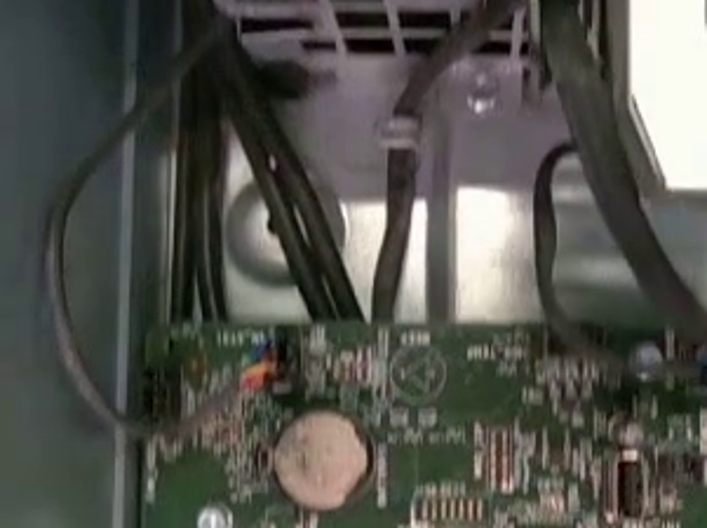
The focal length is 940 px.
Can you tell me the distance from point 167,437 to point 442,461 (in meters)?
0.061

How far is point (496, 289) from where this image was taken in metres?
0.222

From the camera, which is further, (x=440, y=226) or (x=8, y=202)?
(x=440, y=226)

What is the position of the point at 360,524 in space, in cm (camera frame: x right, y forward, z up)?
(0.1, 20.2, -5.7)

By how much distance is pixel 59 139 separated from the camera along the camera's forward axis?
18.6 centimetres

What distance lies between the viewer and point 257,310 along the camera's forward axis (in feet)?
0.759

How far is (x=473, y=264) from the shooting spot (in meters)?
0.224

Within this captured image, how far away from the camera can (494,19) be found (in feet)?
0.641

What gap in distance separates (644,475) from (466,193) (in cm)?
7.9

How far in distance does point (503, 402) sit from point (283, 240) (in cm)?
6.5

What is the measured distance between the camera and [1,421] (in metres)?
0.161

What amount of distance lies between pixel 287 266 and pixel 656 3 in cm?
12.0

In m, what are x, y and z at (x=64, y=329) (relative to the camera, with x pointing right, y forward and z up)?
(-0.051, 0.175, -0.012)

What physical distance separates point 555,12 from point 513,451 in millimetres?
96

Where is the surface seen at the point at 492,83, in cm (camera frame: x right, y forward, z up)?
(3.3, 22.7, 4.3)

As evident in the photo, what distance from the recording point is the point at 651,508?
0.194 m

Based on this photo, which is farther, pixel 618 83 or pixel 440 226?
pixel 440 226

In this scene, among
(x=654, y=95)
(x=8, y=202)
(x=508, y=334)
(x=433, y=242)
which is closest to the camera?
(x=654, y=95)

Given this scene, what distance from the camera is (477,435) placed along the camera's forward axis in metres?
0.203

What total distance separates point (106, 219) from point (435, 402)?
7.9 centimetres

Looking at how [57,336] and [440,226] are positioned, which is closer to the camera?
[57,336]

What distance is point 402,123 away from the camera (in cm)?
22.8

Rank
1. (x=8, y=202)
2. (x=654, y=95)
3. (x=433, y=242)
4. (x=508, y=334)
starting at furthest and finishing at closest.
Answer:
(x=433, y=242)
(x=508, y=334)
(x=8, y=202)
(x=654, y=95)
